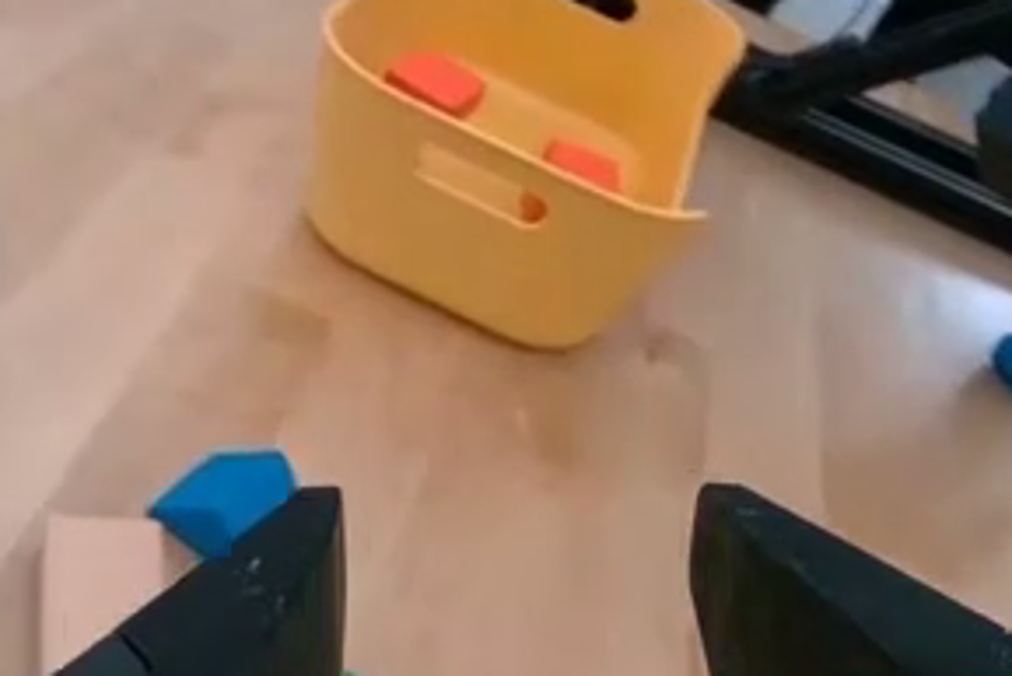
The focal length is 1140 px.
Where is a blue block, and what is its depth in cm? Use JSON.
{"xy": [239, 485], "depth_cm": 30.0}
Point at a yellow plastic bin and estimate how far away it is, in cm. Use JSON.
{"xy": [597, 47], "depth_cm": 51.8}
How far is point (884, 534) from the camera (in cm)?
40.4
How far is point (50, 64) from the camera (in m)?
0.43
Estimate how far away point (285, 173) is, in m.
0.44
